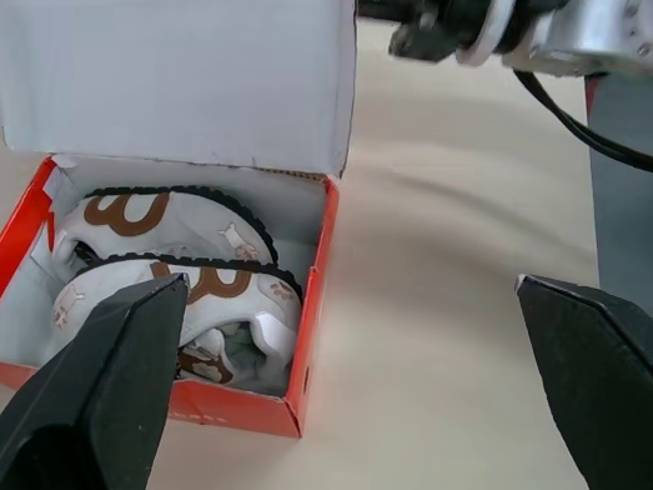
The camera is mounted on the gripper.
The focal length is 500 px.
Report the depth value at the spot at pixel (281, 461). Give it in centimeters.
About 28.0 cm.

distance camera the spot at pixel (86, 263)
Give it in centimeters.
Somewhere near 31.5 cm.

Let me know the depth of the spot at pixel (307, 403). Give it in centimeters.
About 29.7 cm from the camera.

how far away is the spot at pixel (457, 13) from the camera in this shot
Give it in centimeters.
About 24.7 cm from the camera.

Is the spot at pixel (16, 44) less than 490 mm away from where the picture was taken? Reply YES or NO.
YES

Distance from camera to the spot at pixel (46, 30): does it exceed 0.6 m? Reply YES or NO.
NO

